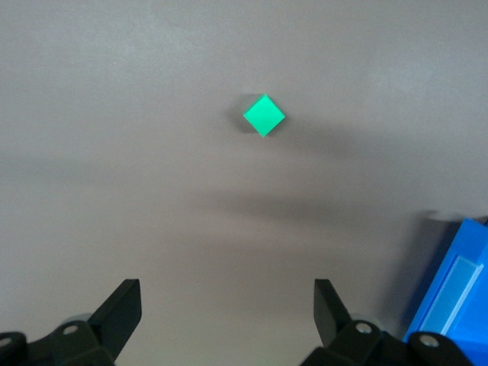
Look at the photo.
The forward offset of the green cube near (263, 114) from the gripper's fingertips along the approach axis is 17.0 cm.
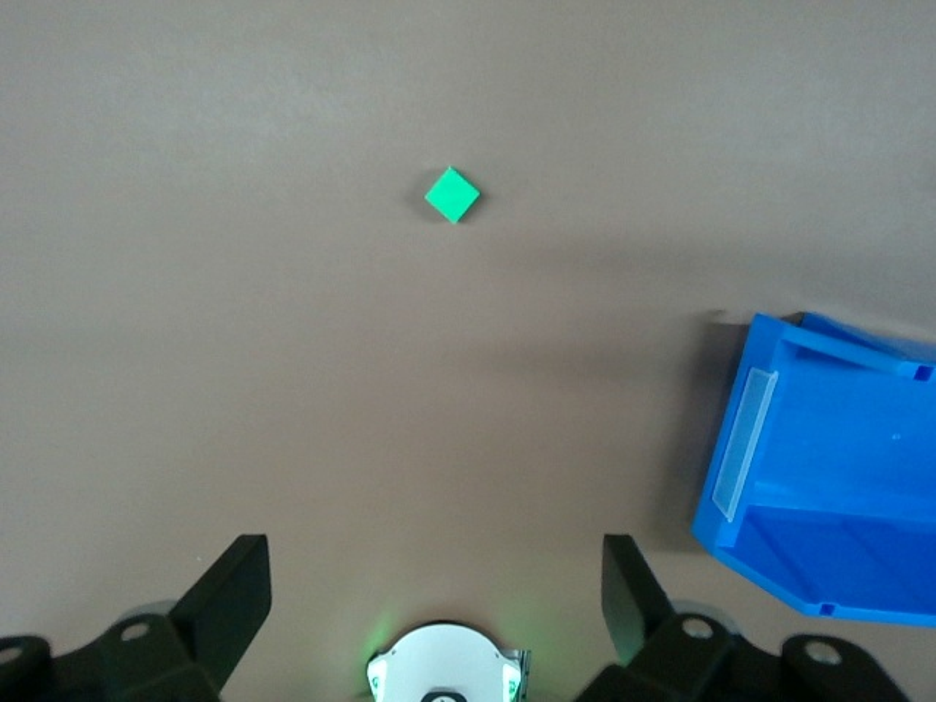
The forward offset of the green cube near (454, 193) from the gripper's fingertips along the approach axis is 33.2 cm.
